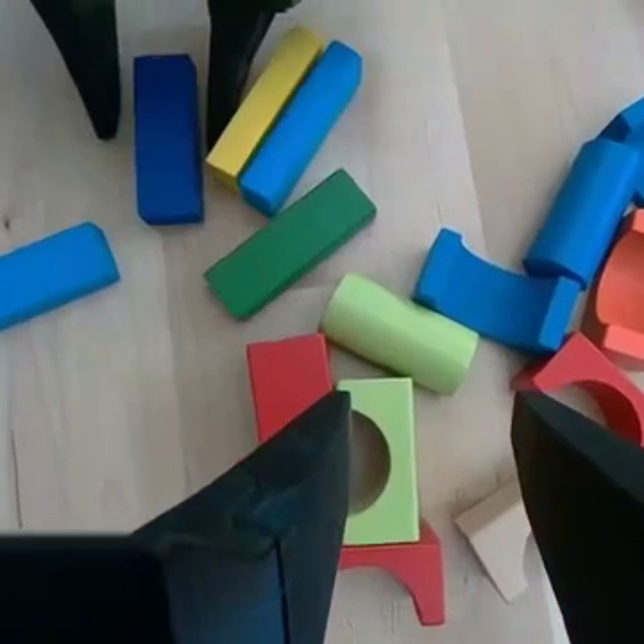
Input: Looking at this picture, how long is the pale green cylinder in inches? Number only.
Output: 2.3
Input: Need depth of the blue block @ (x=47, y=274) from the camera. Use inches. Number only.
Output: 9.1
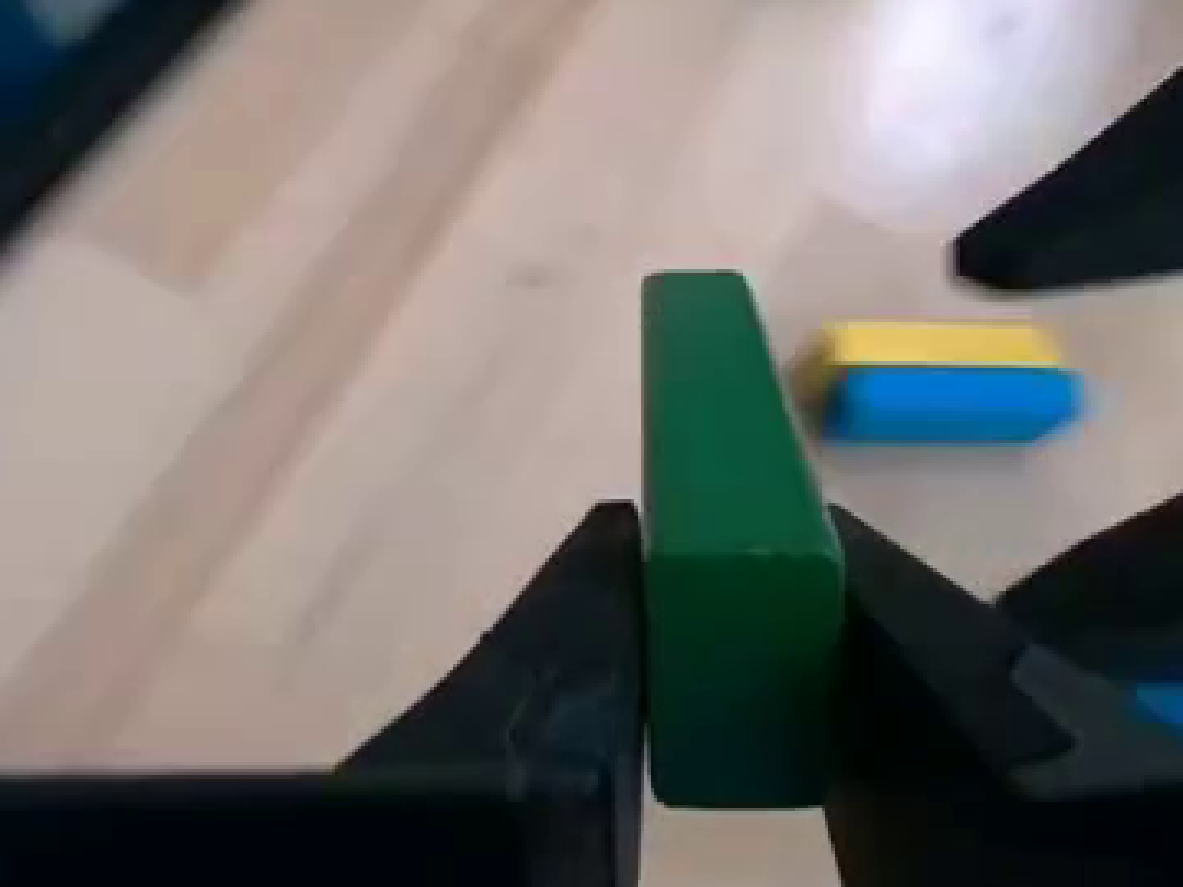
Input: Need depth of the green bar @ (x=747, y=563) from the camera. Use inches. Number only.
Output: 3.2
